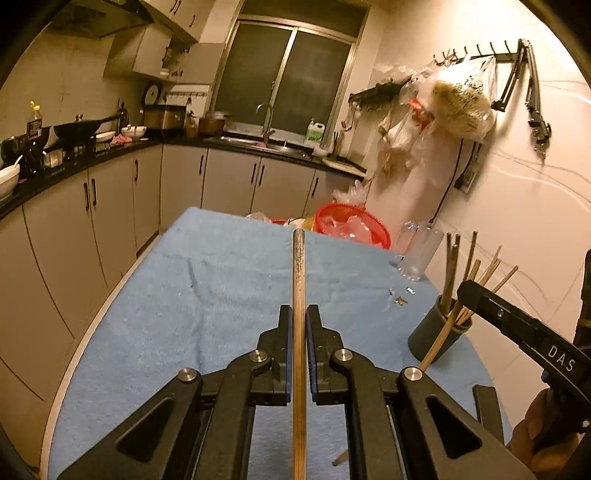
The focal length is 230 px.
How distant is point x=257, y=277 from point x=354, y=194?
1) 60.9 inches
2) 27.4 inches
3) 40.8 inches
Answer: 3
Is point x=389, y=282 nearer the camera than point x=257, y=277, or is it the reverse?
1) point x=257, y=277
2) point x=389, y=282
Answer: 1
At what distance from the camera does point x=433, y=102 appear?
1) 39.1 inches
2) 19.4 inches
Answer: 2
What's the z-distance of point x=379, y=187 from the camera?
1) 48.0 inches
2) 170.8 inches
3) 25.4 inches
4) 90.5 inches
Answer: 1
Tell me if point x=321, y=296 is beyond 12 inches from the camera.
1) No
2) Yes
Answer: 2
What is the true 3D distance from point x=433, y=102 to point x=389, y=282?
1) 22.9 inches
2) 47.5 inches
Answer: 1
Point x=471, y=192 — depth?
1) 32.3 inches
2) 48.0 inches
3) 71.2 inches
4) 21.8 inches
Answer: 4
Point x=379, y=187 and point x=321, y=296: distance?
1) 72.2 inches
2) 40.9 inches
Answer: 2
